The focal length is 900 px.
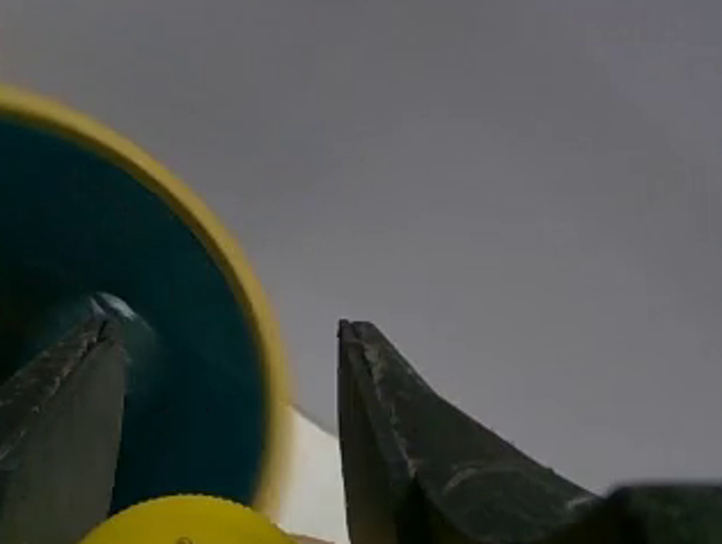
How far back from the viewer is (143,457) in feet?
1.365

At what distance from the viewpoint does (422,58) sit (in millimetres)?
490

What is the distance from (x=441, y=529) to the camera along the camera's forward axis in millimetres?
68

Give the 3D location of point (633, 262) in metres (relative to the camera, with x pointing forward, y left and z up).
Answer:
(0.558, -0.161, 0.006)

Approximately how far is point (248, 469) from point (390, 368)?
25.5 cm

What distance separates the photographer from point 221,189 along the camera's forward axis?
1.929 ft

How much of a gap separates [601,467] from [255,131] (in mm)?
365

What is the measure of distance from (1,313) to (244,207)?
18.6 cm

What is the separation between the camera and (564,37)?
466 millimetres

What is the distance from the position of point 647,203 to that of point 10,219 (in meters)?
0.347

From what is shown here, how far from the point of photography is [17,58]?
1.794 ft

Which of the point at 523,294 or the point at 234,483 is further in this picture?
the point at 523,294

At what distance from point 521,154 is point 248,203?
0.180m

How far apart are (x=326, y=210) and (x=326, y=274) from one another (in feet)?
0.190

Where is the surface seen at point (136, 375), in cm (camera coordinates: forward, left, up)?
(42.7, 10.8, -5.0)

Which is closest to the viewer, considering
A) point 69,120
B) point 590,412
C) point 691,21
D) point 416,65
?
point 69,120

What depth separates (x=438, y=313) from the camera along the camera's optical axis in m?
0.622

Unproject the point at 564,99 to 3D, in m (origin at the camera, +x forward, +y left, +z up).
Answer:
(0.490, -0.108, 0.092)

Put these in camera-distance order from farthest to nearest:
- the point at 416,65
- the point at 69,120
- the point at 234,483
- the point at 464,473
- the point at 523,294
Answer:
the point at 523,294 → the point at 416,65 → the point at 69,120 → the point at 234,483 → the point at 464,473

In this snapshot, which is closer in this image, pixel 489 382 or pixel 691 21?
pixel 691 21

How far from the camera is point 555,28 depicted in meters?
0.464

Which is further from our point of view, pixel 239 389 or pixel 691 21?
pixel 691 21

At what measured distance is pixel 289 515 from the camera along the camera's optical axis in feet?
2.236
